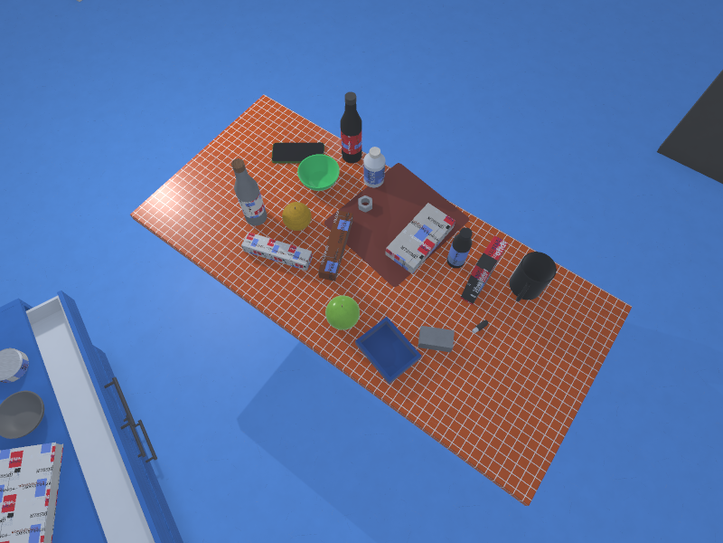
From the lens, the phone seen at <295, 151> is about 1.45 metres away.
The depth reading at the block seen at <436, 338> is 1.17 metres.
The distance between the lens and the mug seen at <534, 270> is 1.26 metres.
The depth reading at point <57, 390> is 1.35 metres.
